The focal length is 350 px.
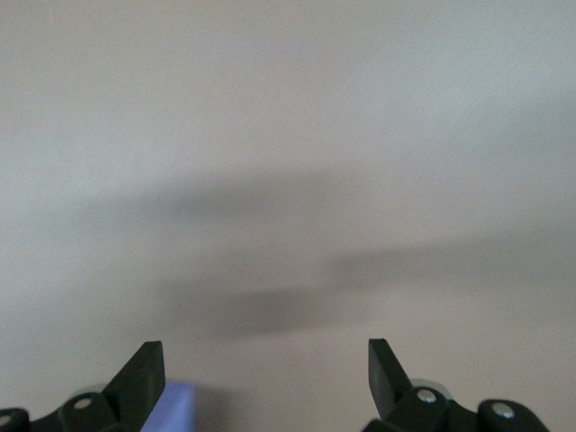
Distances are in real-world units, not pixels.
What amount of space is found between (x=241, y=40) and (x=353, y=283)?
0.601 feet

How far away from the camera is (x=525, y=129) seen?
8.56 inches

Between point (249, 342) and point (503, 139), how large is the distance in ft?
0.749

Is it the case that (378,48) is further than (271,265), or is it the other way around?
(271,265)

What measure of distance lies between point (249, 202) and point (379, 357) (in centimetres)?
14.8

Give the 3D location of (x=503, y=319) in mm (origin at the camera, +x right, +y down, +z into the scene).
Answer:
(150, 72, 243)

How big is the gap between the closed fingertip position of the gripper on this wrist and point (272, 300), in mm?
97

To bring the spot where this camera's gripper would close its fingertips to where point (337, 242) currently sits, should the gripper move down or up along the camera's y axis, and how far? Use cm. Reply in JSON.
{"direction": "up", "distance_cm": 4.2}

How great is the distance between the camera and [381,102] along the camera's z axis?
22.5 centimetres

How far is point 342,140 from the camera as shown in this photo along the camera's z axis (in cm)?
23.2

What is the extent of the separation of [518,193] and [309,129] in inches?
5.66

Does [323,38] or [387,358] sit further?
[323,38]

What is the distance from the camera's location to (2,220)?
10.85 inches

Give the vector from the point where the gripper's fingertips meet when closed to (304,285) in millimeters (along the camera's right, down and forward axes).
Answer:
(21, -10, 92)

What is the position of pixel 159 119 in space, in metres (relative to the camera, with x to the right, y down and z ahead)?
(-0.092, -0.069, 0.244)

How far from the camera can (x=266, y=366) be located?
0.894 ft

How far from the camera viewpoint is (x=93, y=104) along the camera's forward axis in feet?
0.814

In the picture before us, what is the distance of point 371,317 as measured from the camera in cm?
25.4

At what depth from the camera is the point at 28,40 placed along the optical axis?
244 millimetres

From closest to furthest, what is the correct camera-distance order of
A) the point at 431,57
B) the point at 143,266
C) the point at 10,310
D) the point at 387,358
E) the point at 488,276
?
the point at 387,358
the point at 431,57
the point at 488,276
the point at 143,266
the point at 10,310

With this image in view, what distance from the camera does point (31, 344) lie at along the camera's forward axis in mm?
295

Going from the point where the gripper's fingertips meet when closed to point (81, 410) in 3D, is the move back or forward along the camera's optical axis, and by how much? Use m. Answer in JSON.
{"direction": "back", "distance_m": 0.065}

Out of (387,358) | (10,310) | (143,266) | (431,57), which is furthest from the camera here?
(10,310)

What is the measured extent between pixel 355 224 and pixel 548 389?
0.602 ft

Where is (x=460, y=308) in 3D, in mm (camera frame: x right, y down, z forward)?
(120, 64, 245)

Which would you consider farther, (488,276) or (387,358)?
(488,276)

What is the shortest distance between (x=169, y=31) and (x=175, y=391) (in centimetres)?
27.1
